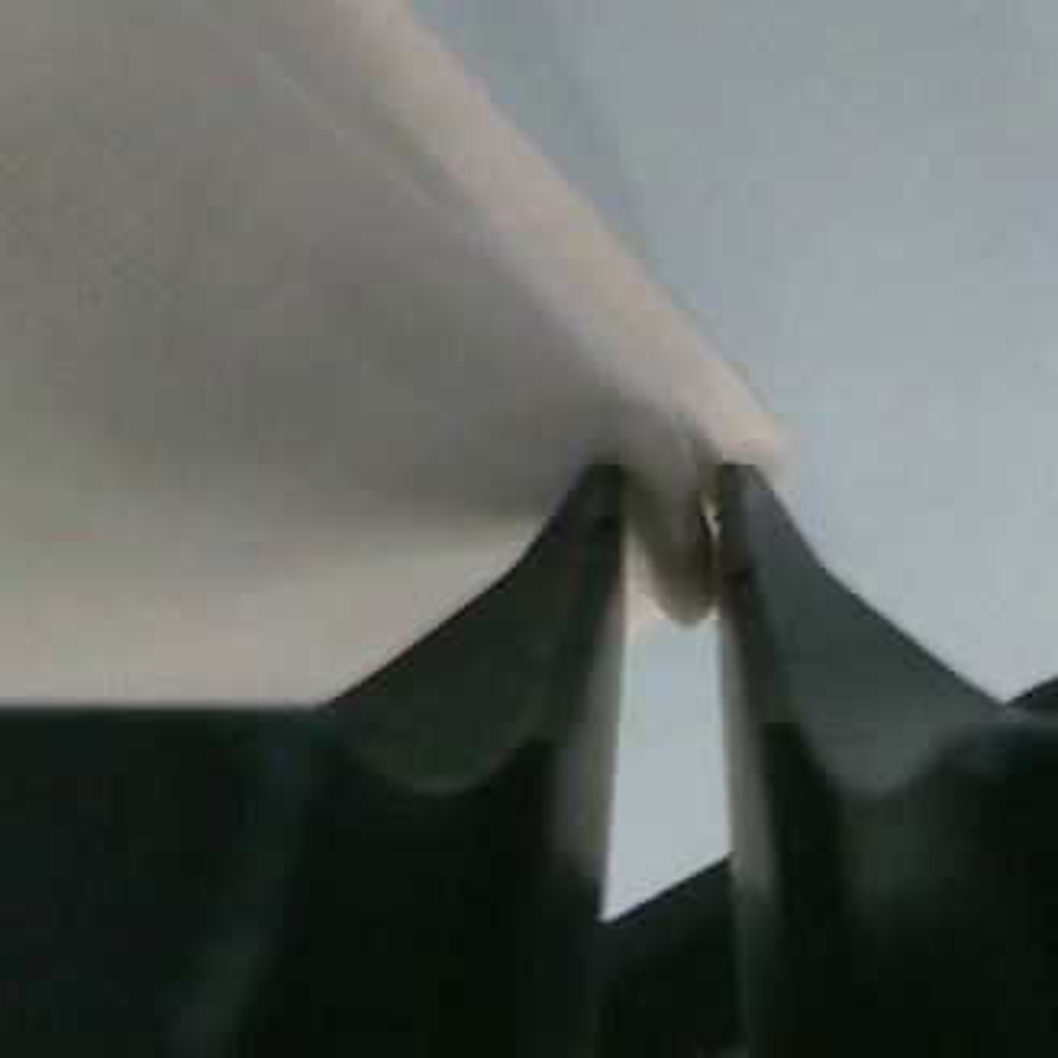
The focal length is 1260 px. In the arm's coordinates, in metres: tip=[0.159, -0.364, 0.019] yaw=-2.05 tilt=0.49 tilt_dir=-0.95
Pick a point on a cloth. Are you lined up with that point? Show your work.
Cloth: at (30, 337)
Going straight down, the gripper lands at: (654, 467)
Error right in the picture ≈ -0.066 m
Error up in the picture ≈ 0.024 m
Picture right, in the arm's axes = (cos(yaw), sin(yaw)) = (cos(-2.05), sin(-2.05)) = (-0.461, -0.887)
Picture up, in the arm's axes = (-sin(yaw), cos(yaw)) = (0.887, -0.461)
Move = error right * picture right + error up * picture up = -0.066 * (-0.461, -0.887) + 0.024 * (0.887, -0.461) = (0.052, 0.047) m
New position = tip + move = (0.159, -0.364) + (0.052, 0.047) = (0.211, -0.317) m
Length of the move = sqrt(0.052^2 + 0.047^2) = 0.070 m
Lined up (within 0.02 m)? 0.070 >= 0.02, so no
